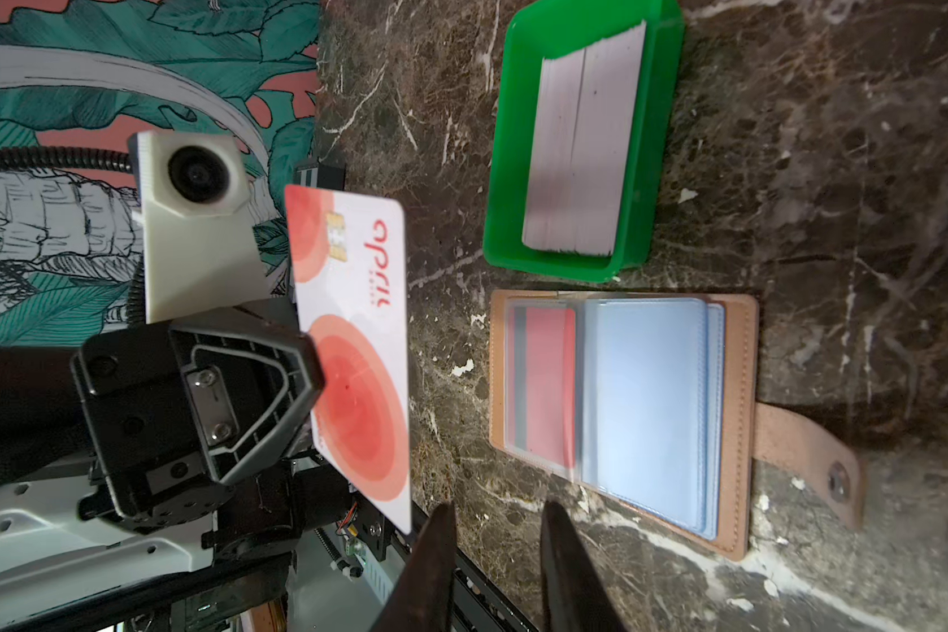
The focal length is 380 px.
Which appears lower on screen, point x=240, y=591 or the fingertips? In the photo, point x=240, y=591 appears lower than the fingertips.
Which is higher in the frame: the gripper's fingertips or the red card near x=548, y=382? In the frame, the red card near x=548, y=382 appears higher than the gripper's fingertips.
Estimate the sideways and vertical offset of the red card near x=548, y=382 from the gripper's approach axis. You'd move 0.032 meters to the right and 0.053 meters down.
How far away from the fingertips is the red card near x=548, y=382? That's about 0.135 meters.
